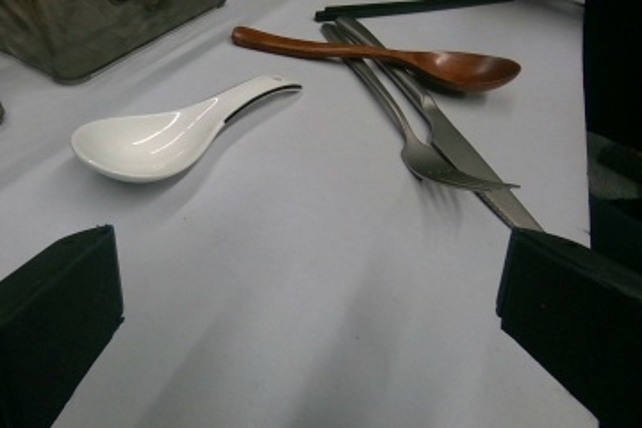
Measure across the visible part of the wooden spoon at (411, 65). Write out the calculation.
True span ~ 17.5 cm
Edge pixels: (236, 43), (514, 78)
Span in pixels = sqrt((514 - 236)**2 + (78 - 43)**2) = 280 px
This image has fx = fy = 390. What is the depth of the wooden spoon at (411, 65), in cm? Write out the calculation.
Distance = focal length * true span / span in pixels = 390 * 17.5 / 280 = 24.4 cm
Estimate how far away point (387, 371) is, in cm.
13.3
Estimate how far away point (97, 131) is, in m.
0.159
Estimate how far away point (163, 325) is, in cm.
13.1
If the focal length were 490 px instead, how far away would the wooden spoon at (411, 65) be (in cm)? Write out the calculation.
Distance = focal length * true span / span in pixels = 490 * 17.5 / 280 = 30.6 cm
